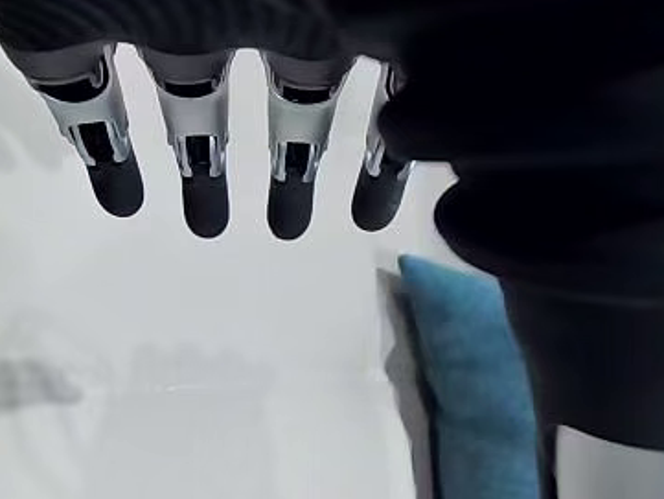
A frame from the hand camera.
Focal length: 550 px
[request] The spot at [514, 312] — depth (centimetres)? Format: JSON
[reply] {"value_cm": 6.9}
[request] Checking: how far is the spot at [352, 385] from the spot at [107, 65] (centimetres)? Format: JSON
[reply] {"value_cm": 28.5}
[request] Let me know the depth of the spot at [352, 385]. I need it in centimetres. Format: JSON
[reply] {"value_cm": 36.5}
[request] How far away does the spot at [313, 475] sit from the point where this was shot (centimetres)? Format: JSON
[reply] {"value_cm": 32.4}
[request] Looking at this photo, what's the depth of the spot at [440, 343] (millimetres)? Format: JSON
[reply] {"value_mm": 418}
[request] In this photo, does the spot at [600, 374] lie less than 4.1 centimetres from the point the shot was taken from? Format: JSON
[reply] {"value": false}
